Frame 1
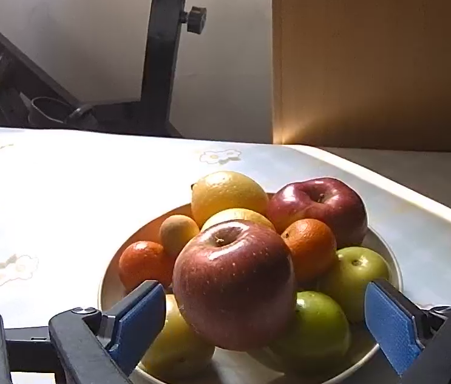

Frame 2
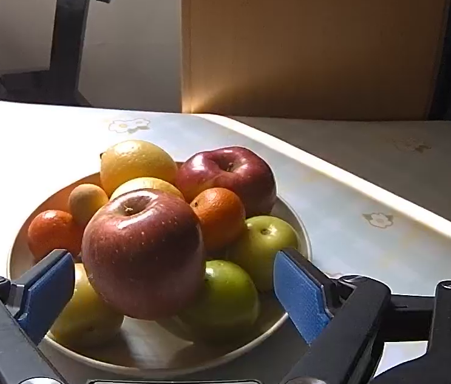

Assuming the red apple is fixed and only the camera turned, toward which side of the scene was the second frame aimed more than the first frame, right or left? Right
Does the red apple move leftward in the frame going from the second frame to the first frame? No
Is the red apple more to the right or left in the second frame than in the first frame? Left
